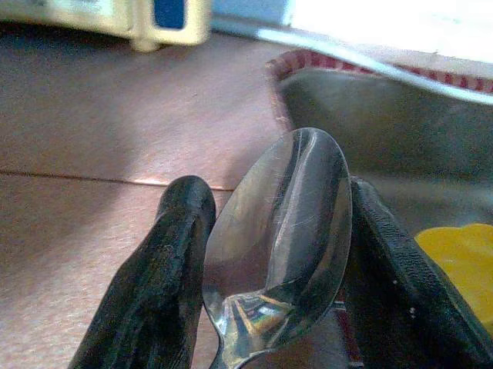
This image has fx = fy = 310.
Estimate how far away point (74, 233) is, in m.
0.11
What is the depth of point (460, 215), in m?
0.40
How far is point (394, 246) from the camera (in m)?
0.07
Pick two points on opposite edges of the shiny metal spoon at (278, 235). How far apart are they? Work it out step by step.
Real size ≈ 6.6 cm
Edges: (268, 351), (287, 134)
Size in pixels = √((287 − 268)² + (351 − 134)²) = 218 px
